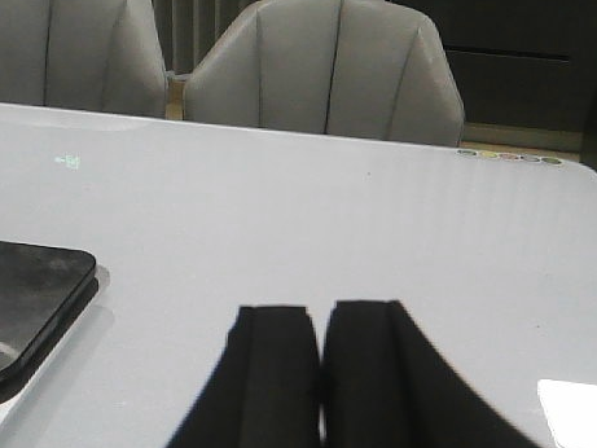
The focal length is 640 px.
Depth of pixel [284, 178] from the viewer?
0.725 meters.
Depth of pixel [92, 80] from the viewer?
1.144 meters.
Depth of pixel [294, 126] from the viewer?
1.158 meters.
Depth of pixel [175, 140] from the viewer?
0.819 meters.
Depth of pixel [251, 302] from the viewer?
0.491 meters.
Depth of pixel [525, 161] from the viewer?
0.838 meters.
